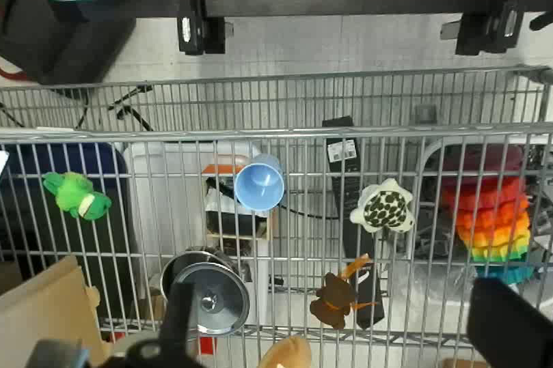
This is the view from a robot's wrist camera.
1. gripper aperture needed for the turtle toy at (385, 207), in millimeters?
Looks like 58 millimeters.
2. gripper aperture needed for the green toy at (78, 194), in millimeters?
Looks like 49 millimeters.
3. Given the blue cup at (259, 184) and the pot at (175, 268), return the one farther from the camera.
That would be the pot.
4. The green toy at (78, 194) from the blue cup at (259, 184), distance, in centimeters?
roughly 21.9 centimeters
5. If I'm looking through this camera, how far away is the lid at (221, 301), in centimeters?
58.0 centimeters from the camera.
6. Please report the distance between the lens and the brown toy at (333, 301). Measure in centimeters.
It's 57.4 centimeters away.
